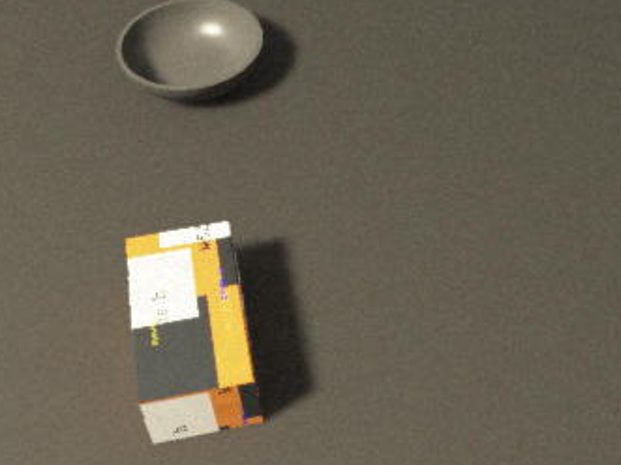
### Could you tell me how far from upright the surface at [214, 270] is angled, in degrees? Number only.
90

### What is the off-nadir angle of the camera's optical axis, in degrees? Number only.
41

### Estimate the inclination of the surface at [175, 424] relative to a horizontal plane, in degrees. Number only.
90

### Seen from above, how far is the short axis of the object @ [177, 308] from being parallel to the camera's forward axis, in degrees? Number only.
80

